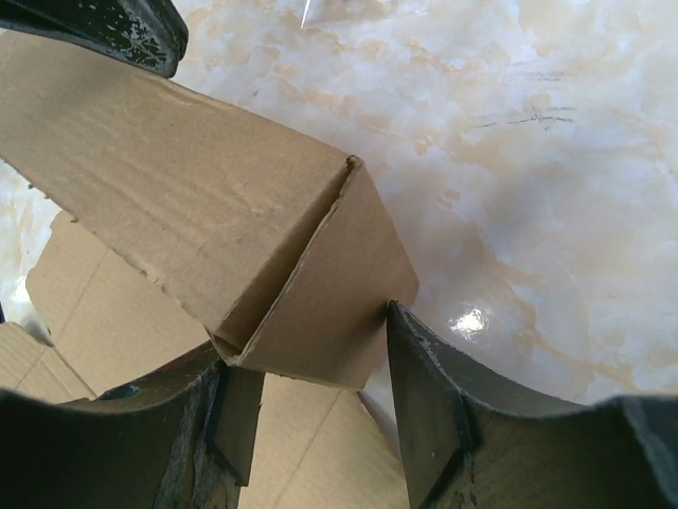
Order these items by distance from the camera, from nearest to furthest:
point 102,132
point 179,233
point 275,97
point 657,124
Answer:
point 179,233, point 102,132, point 657,124, point 275,97

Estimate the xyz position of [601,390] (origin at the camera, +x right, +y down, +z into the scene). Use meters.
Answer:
(0.089, 0.045, 0.139)

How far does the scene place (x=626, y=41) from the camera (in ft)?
0.526

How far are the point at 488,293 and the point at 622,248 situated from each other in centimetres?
4.8

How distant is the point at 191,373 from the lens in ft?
0.280

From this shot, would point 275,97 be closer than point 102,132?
No

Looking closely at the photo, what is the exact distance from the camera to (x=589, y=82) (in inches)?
6.40

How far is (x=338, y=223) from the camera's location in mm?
95

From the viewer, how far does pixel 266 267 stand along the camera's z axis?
0.279 ft

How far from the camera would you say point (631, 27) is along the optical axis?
0.161 m

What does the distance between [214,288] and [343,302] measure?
40mm

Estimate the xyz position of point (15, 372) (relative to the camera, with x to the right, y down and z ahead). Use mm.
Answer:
(-202, 72, 256)

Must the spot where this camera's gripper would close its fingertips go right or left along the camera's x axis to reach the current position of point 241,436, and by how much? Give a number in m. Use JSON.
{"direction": "left", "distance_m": 0.020}

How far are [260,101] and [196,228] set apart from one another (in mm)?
158

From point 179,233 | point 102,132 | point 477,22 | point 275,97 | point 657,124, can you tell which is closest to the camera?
point 179,233

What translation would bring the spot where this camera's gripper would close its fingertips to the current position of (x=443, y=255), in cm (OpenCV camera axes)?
(4.7, -2.1, 2.2)

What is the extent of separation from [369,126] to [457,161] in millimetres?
47

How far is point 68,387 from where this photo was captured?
0.778 ft

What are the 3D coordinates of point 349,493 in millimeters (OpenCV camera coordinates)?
(4, 93, 163)

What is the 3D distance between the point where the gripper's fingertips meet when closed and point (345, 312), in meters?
0.031

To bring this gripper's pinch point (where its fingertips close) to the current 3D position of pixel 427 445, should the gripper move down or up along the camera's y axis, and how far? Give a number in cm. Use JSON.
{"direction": "down", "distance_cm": 2.0}

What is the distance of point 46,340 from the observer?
0.836 feet

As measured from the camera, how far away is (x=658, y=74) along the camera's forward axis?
0.504 feet

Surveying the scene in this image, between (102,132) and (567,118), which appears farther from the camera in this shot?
(567,118)

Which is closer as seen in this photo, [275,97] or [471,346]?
[471,346]

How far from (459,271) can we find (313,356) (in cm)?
8.1

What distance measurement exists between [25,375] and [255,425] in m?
0.214
